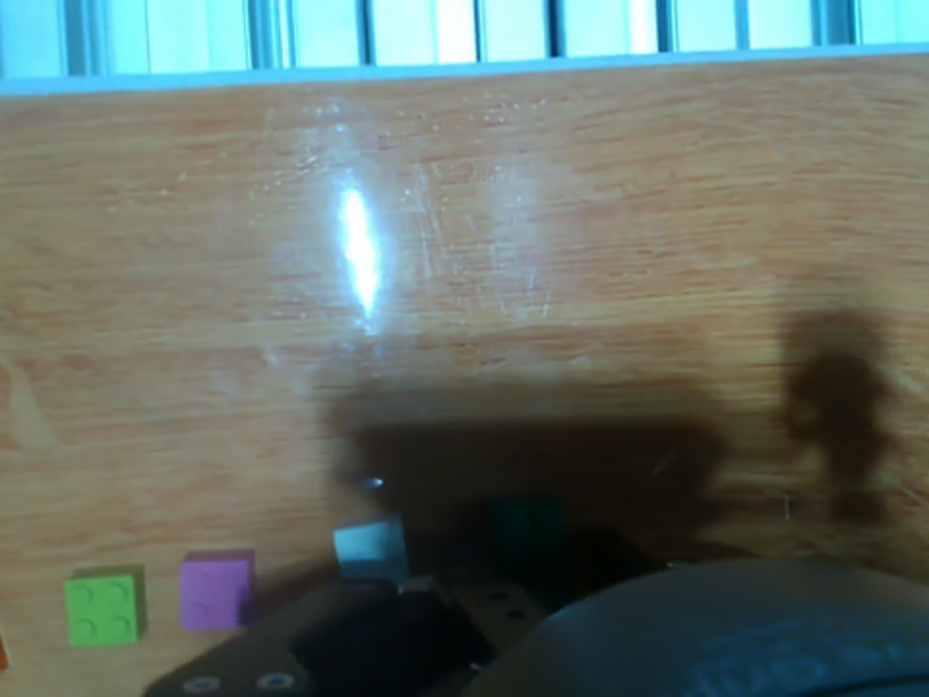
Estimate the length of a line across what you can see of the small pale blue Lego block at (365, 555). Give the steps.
Physical span: about 1.5 cm
Edge pixels: (339, 561), (404, 548)
Apparent span = sqrt((404 - 339)^2 + (561 - 548)^2) = 66 px
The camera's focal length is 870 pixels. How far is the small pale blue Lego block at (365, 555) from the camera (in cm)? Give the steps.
Depth = focal length * physical span / apparent span = 870 * 1.5 / 66 = 19.8 cm
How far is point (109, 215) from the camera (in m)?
0.213
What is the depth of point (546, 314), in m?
0.214
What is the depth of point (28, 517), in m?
0.214
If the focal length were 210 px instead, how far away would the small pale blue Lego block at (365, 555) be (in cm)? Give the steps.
Depth = focal length * physical span / apparent span = 210 * 1.5 / 66 = 4.8 cm
